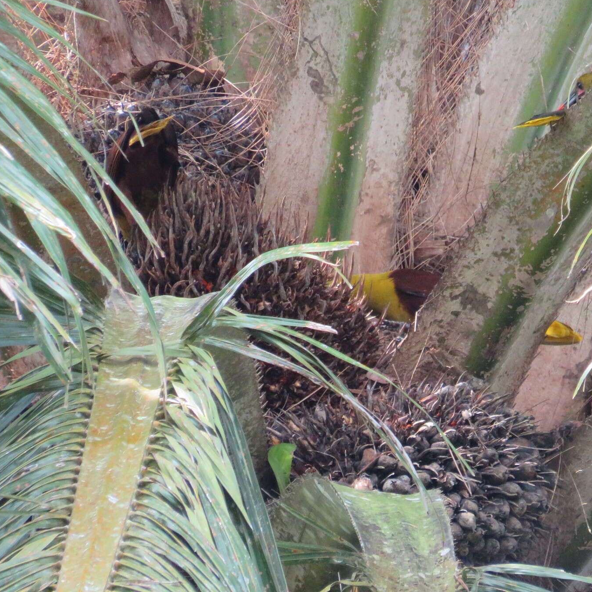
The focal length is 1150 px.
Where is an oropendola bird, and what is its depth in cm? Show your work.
Position in the image: (416, 292)
Endpoints: (352, 279), (582, 337)
Apparent size = √((582 - 352)² + (337 - 279)²) = 237 px
Physical size ≈ 39.6 cm
Distance = focal length × physical size / apparent size = 1150 × 39.6 / 237 = 192.2 cm
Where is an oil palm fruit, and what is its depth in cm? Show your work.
Position in the image: (480, 446)
Endpoints: (266, 419), (550, 497)
Apparent size = √((550 - 266)² + (497 - 419)²) = 295 px
Physical size ≈ 38.4 cm
Distance = focal length × physical size / apparent size = 1150 × 38.4 / 295 = 149.7 cm
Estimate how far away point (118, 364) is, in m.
1.144
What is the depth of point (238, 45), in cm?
206.2
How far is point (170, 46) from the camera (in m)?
2.131
